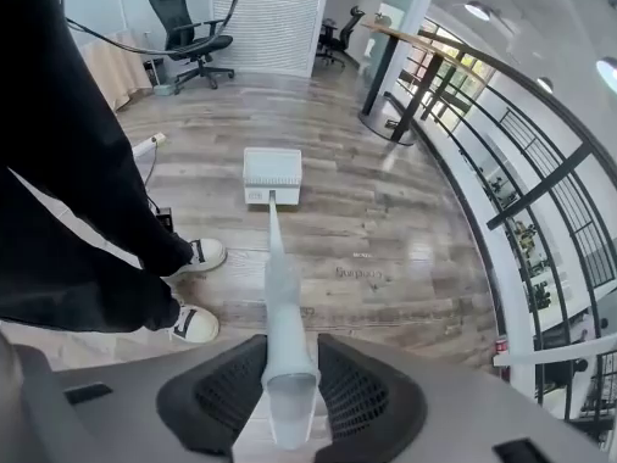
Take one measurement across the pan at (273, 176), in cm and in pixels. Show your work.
True size ≈ 23.4 cm
Edges: (243, 176), (301, 176)
Size in pixels = 301 - 243 = 58 px
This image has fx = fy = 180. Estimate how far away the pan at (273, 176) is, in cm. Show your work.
Depth = focal length · true size / size in pixels = 180 · 23.4 / 58 = 72.6 cm
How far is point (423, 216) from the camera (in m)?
0.930
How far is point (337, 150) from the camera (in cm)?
105.7
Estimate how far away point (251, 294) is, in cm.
62.8
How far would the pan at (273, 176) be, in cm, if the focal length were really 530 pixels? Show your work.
Depth = focal length · true size / size in pixels = 530 · 23.4 / 58 = 213.8 cm
